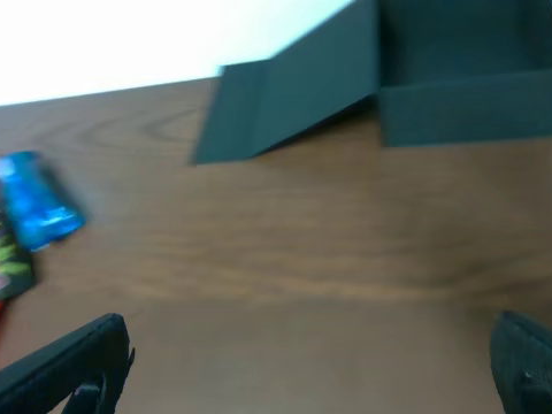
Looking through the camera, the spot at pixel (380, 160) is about 39.5 cm away.
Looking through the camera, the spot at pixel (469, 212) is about 33.3 cm away.
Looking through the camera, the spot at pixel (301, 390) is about 29.2 cm away.
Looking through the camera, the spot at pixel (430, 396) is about 26.3 cm away.
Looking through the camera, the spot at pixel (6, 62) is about 64.9 cm away.
